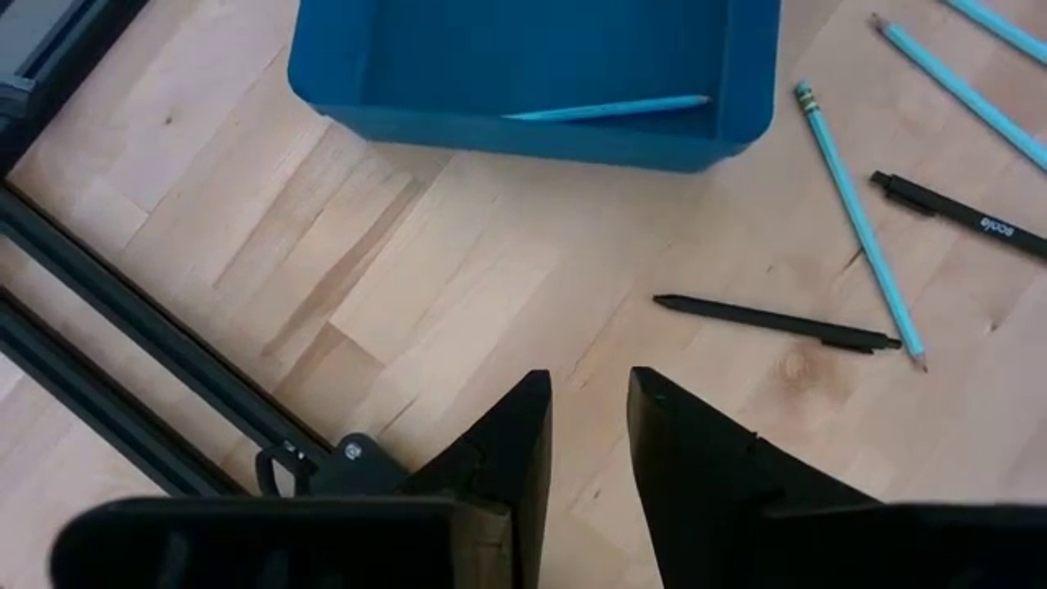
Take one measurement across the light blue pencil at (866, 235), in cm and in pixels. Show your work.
True size ~ 19.0 cm
Edge pixels: (800, 84), (925, 370)
Size in the image = sqrt((925 - 800)**2 + (370 - 84)**2) = 312 px
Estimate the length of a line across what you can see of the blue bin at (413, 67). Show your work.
True size ~ 25.6 cm
Edge pixels: (292, 85), (772, 85)
Size in the image = 772 - 292 = 480 px
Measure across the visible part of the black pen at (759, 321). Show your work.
True size ~ 14.6 cm
Edge pixels: (654, 302), (898, 348)
Size in the image = sqrt((898 - 654)**2 + (348 - 302)**2) = 248 px
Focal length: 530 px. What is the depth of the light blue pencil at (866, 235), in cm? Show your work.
Distance from the camera = focal length * true size / size in the image = 530 * 19.0 / 312 = 32.3 cm
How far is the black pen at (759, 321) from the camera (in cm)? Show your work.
Distance from the camera = focal length * true size / size in the image = 530 * 14.6 / 248 = 31.2 cm
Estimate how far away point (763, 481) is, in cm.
5.9
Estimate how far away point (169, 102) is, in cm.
35.6
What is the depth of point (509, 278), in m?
0.33
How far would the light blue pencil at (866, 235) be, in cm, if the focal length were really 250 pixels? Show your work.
Distance from the camera = focal length * true size / size in the image = 250 * 19.0 / 312 = 15.2 cm
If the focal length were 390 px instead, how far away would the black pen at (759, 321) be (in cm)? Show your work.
Distance from the camera = focal length * true size / size in the image = 390 * 14.6 / 248 = 23.0 cm
